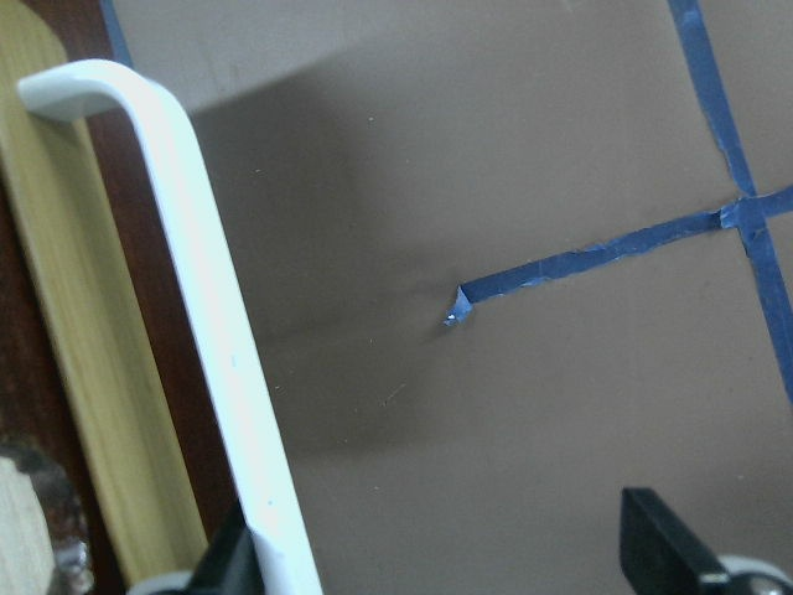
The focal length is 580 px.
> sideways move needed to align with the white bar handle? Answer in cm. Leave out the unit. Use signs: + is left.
+8.8
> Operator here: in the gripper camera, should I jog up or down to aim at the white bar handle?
up
